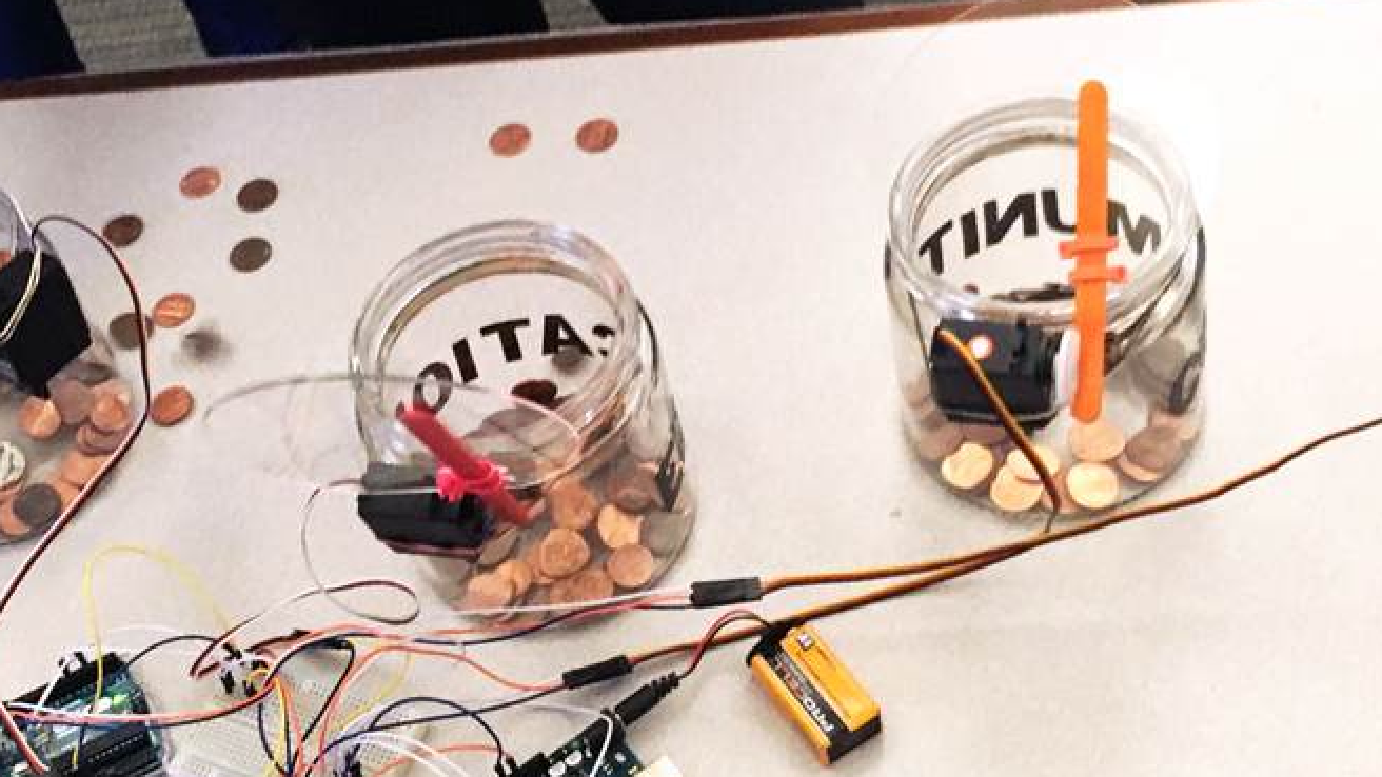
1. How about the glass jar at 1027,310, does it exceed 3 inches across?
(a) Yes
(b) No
a
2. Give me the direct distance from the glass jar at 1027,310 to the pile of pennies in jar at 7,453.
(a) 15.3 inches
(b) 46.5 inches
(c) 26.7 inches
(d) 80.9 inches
a
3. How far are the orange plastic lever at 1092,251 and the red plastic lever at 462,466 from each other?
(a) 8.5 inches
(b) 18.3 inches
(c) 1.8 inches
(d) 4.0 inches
a
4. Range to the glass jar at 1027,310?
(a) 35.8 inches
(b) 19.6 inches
a
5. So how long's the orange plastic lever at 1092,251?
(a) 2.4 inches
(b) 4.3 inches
b
